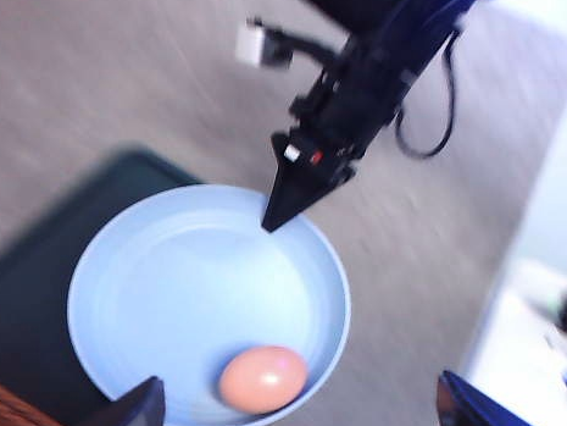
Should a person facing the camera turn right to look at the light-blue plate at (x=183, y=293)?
yes
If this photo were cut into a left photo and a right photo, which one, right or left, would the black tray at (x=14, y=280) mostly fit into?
left
